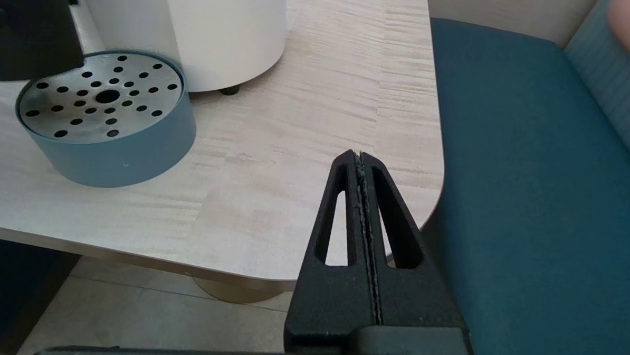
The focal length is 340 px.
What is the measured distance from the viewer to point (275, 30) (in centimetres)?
35.2

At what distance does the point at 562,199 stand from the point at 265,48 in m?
0.662

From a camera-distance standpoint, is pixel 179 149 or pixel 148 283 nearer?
pixel 179 149

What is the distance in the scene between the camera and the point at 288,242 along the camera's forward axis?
0.816ft

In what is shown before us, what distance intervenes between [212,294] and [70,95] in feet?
2.667

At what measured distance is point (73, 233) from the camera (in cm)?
24.2

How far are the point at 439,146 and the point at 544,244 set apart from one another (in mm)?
436

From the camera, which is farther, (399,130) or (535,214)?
(535,214)

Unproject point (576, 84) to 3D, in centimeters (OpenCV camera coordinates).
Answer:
(73.5, -26.0, 91.6)

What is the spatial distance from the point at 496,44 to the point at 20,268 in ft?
4.815

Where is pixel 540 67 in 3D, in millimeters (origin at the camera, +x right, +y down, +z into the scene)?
(660, -323, 961)

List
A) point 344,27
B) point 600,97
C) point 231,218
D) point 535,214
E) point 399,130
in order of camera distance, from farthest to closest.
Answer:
point 600,97 → point 535,214 → point 344,27 → point 399,130 → point 231,218

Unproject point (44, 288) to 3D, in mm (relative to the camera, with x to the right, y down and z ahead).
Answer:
(-729, 298, 922)

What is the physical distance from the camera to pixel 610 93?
34.30 inches

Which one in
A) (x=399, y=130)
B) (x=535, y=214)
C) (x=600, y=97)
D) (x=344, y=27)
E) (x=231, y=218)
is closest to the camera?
(x=231, y=218)

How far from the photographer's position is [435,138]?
1.080 feet

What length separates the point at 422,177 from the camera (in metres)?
0.298

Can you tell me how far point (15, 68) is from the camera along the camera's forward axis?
0.685 ft

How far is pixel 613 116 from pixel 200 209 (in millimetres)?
1070

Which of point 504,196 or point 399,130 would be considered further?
point 504,196

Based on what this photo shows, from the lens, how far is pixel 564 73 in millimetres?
947

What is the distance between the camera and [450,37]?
104.7 cm

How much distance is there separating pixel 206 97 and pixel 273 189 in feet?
0.459
